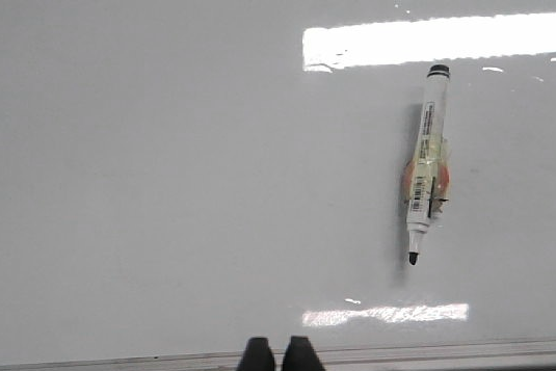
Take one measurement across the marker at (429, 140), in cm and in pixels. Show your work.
True size: about 13.0 cm
Endpoints: (419, 253), (436, 65)
Size in the image = sqrt((436 - 419)^2 + (253 - 65)^2) = 189 px
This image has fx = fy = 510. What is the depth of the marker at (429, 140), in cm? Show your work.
Distance from the camera = focal length * true size / size in the image = 510 * 13.0 / 189 = 35.1 cm
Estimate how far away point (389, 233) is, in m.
0.346
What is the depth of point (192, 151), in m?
0.361
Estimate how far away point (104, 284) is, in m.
0.334
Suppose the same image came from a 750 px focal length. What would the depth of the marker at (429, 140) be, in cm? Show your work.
Distance from the camera = focal length * true size / size in the image = 750 * 13.0 / 189 = 51.6 cm
